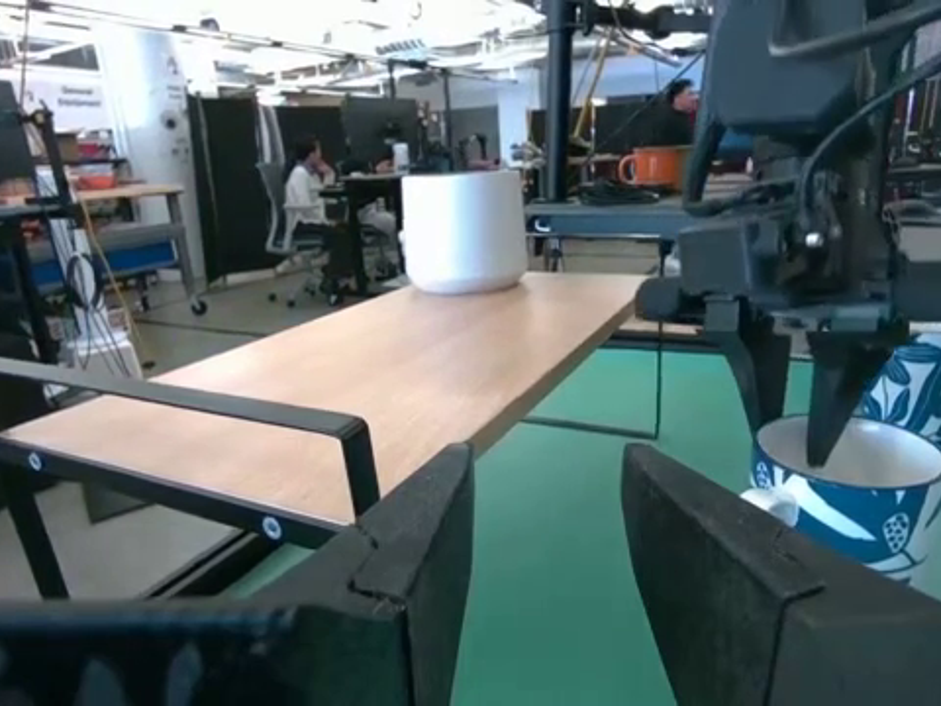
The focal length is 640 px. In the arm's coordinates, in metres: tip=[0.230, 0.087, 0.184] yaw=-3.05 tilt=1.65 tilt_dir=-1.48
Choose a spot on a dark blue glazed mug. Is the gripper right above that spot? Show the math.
Dark blue glazed mug: at (863, 503)
Where the gripper would land: below the image
Gap right in the image ≈ 0.142 m
Gap up in the image ≈ 0.141 m
Image right, in the arm's axes = (cos(yaw), sin(yaw)) = (cos(-3.05), sin(-3.05)) = (-0.996, -0.091)
Image up, in the arm's axes = (-sin(yaw), cos(yaw)) = (0.091, -0.996)
Move = gap right · image right + gap up · image up = 0.142 · (-0.996, -0.091) + 0.141 · (0.091, -0.996) = (-0.129, -0.153) m
Goal = tip + move = (0.230, 0.087) + (-0.129, -0.153) = (0.101, -0.066) m
Length of the move = √((-0.129)² + (-0.153)²) = 0.200 m
Lined up (within 0.02 m)? 0.200 ≥ 0.02, so no
